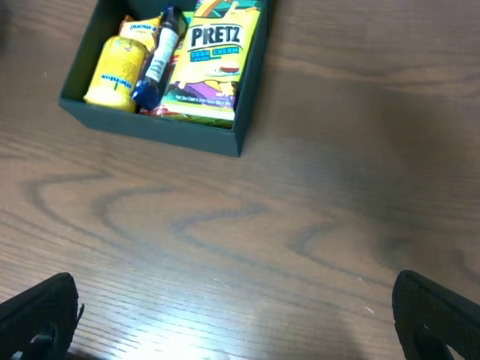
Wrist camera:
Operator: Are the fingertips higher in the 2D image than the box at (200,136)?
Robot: No.
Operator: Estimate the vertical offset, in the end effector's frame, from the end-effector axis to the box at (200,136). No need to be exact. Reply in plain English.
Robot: You'd move 3 cm down.
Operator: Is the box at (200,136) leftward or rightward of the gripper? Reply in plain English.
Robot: I'm going with left.
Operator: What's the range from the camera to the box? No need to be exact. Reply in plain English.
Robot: 35 cm or so.
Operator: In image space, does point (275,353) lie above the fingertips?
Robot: No.
